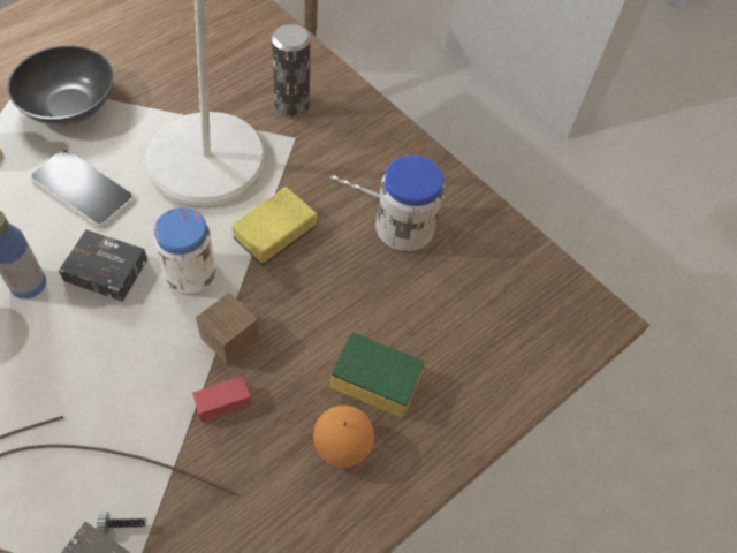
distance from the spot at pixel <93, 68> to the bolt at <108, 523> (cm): 68.6
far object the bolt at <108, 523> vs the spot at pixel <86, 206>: spot at pixel <86, 206>
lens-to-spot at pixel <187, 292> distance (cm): 95.8
